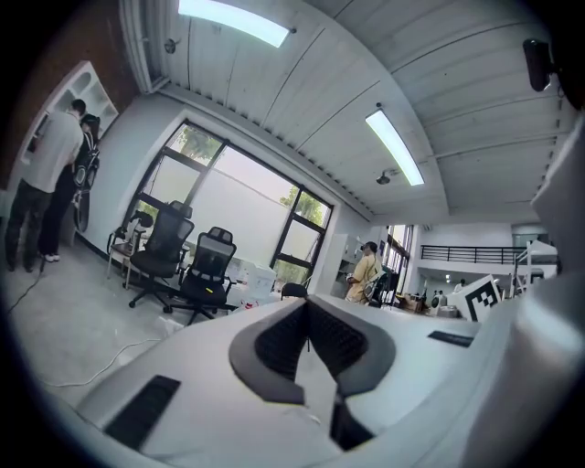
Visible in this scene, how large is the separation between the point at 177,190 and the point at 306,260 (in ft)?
8.499

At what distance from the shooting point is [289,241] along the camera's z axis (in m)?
2.585

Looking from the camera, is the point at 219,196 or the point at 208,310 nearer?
the point at 208,310

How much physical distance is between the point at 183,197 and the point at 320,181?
2347mm

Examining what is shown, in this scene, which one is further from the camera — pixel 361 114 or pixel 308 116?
pixel 308 116

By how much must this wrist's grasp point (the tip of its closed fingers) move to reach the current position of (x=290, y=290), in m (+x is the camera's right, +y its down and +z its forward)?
(-0.123, 0.705, 1.534)

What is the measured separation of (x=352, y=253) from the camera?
2449 mm

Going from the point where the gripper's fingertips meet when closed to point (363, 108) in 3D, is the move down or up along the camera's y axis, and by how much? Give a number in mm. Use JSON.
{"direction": "up", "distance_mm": 1377}

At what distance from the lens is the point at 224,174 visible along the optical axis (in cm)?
199.7

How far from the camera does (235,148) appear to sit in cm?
204.4

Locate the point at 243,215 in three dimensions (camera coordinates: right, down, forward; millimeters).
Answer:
(-915, -240, 2163)

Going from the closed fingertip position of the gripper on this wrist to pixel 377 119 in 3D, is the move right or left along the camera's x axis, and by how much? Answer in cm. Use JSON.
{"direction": "right", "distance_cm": 68.8}

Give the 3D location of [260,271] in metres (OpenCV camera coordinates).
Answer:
(-0.480, 0.528, 1.649)

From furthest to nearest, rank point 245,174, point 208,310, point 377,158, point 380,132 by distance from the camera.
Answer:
point 245,174 > point 377,158 > point 208,310 > point 380,132

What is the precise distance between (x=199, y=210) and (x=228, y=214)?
1.490 ft

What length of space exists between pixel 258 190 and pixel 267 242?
924 millimetres

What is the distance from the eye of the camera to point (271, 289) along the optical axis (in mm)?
1707

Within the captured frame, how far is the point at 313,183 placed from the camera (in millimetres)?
2514

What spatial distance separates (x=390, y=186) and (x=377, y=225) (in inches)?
53.52

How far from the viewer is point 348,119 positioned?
1340 mm

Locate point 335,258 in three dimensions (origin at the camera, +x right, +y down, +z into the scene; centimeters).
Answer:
(65.1, 50.7, 238.6)

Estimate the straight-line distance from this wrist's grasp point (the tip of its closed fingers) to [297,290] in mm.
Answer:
1764

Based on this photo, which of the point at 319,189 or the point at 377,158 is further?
the point at 319,189

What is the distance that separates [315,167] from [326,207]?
0.974 meters

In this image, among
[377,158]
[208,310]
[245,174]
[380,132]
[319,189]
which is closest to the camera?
[380,132]

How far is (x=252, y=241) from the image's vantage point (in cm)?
222.9

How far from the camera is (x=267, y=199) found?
2.375 m
